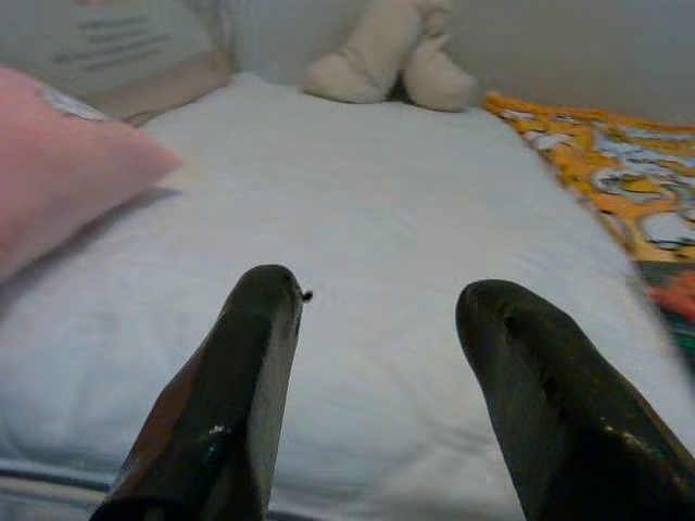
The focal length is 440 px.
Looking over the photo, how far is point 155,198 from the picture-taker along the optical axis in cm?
54.9

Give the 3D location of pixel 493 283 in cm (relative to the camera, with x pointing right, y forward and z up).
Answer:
(3.1, 9.5, -0.6)

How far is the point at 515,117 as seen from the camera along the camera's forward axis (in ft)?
3.90

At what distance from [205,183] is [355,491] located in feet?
1.47

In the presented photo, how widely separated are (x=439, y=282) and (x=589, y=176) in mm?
522

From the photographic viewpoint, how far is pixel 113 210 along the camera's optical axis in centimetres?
50.7

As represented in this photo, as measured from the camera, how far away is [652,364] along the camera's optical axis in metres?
0.39

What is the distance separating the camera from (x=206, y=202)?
0.56 meters

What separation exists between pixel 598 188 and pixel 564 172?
0.07 meters

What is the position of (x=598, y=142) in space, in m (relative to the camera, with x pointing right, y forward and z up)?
(0.596, 1.050, 0.271)

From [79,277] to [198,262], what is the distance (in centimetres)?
10.2

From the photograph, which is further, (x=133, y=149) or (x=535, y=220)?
(x=535, y=220)

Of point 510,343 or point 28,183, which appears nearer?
point 510,343

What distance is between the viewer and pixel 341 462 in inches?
12.29

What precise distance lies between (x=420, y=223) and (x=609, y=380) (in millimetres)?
527

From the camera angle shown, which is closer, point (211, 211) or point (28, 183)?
point (28, 183)

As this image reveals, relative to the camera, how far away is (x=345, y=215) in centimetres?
57.9

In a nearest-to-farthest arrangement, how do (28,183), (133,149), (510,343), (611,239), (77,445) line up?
(510,343)
(77,445)
(28,183)
(133,149)
(611,239)

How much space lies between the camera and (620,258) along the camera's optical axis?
54.5cm

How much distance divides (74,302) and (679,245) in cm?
68.6

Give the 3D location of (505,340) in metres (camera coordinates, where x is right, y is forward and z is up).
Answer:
(0.028, 0.079, -0.015)

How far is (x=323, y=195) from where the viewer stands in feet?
2.06

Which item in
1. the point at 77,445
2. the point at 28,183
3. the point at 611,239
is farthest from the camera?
the point at 611,239
